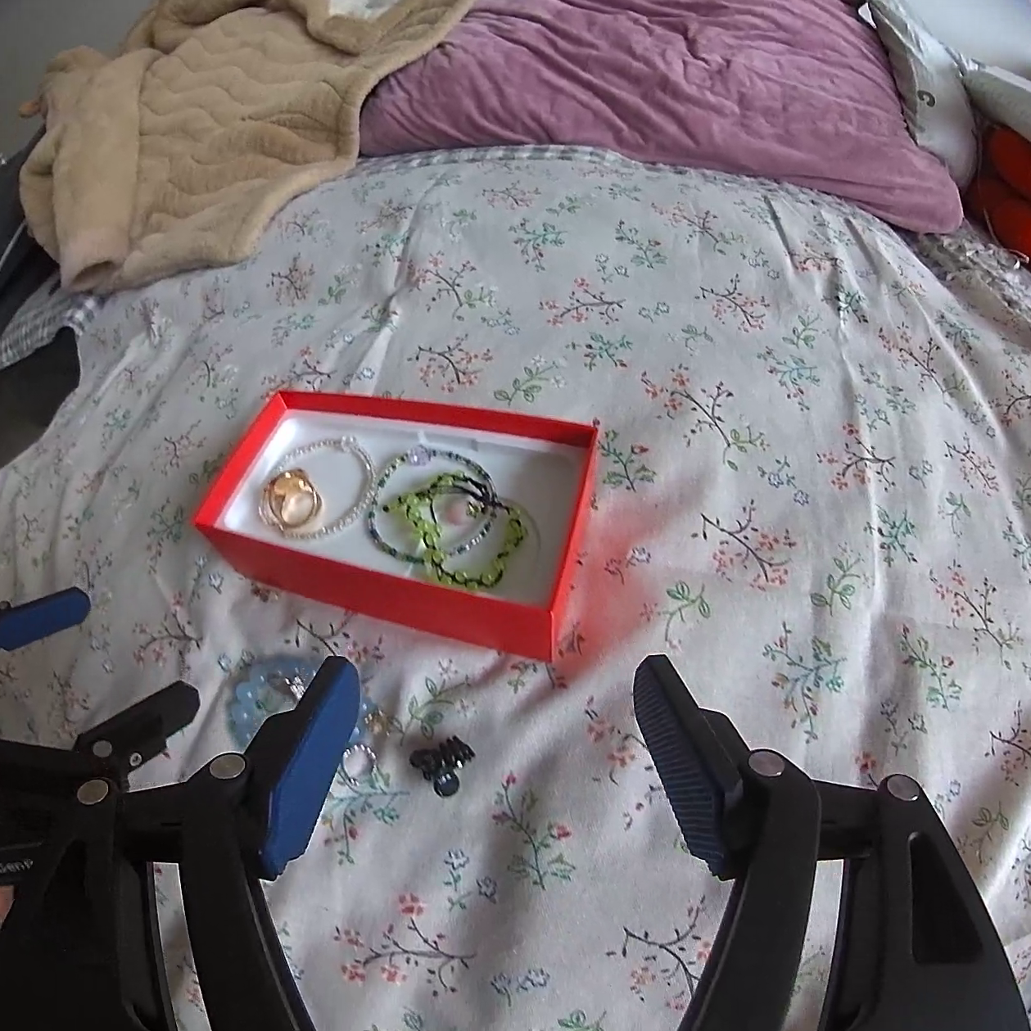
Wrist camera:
[request] Test: the red box at (385, 593) width greater than 8 inches? (yes/no)
[reply] no
[request] Along the viewing direction, how far away is the red box at (385, 593)? Roughly is fine. Reply in plain English.
[reply] The photo places the red box at (385, 593) at a depth of 8 inches.
